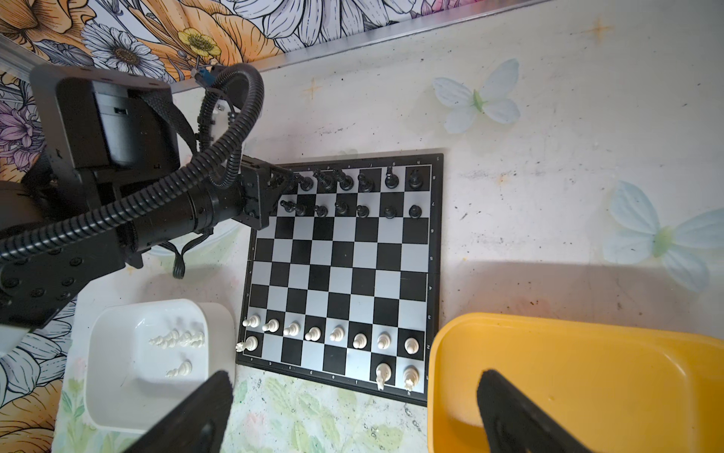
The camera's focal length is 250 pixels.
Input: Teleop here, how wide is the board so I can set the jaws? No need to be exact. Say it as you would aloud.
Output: twenty-eight centimetres
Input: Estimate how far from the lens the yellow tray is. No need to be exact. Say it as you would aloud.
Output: twenty-five centimetres
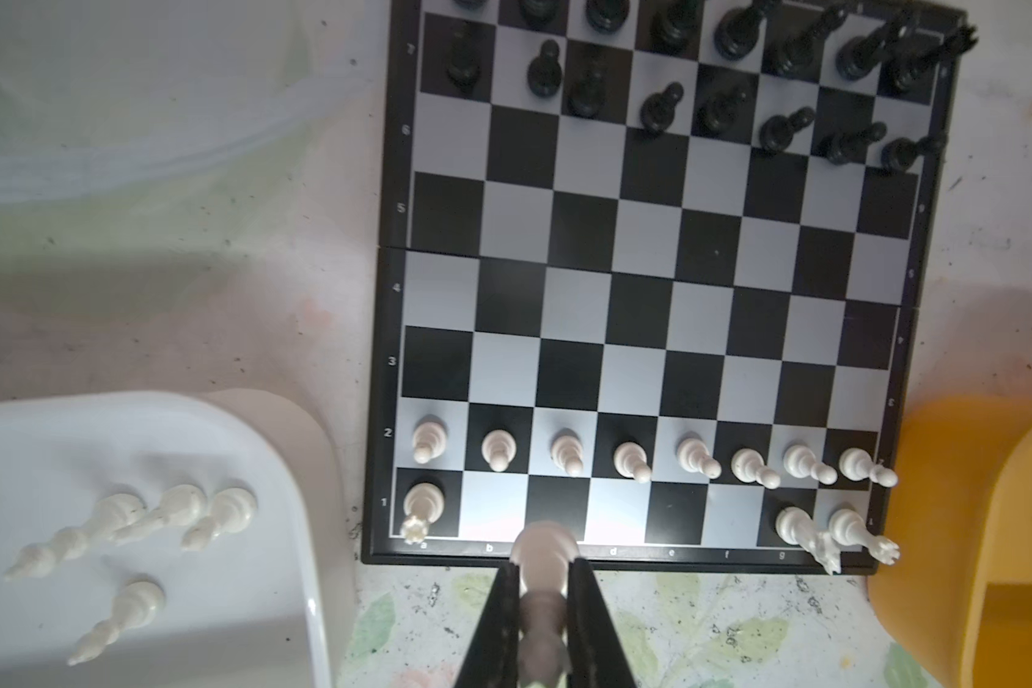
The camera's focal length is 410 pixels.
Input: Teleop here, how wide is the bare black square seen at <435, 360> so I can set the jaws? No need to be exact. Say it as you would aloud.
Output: three centimetres
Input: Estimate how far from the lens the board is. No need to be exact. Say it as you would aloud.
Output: twenty centimetres
